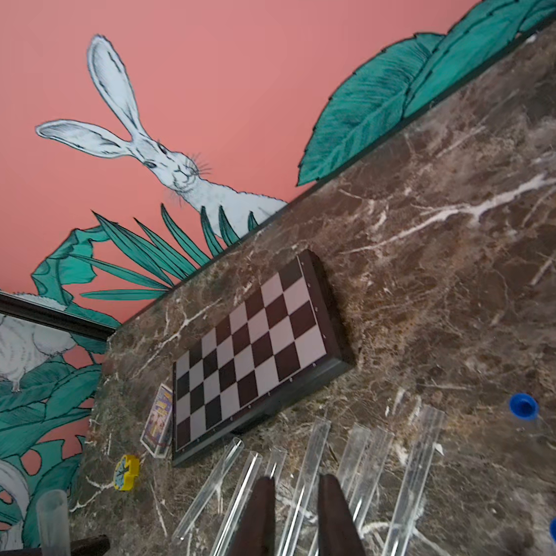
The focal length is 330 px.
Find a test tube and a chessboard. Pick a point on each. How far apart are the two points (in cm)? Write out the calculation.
Test tube: at (235, 448), depth ≈ 40.4 cm
Chessboard: at (275, 351), depth ≈ 37.3 cm
Difference in the image plane ≈ 12.5 cm
Depth difference = 40.4 - 37.3 = 3.1 cm
Total distance = √(difference in the image plane² + depth difference²) = √(12.5² + 3.1²) = 12.9 cm
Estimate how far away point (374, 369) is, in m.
0.317
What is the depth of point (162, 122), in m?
0.428
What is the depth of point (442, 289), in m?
0.299
